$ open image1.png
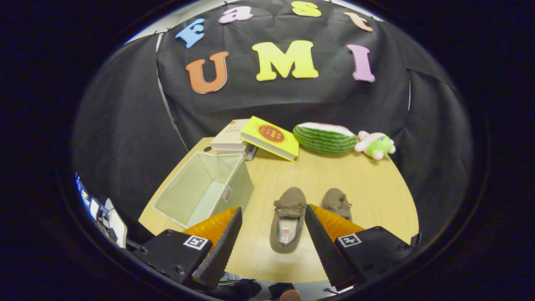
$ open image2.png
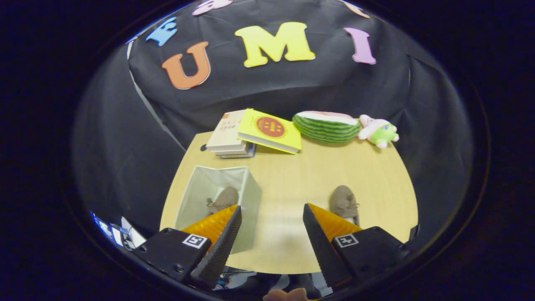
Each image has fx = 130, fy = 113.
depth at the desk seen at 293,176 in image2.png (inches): 19.6
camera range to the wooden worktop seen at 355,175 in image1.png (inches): 17.7
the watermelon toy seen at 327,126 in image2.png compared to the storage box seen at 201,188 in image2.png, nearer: storage box
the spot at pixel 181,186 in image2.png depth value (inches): 20.7
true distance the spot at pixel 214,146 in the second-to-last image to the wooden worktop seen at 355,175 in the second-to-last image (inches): 24.3
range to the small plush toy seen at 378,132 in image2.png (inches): 17.7
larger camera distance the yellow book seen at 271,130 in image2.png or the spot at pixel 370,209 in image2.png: yellow book seen at 271,130 in image2.png
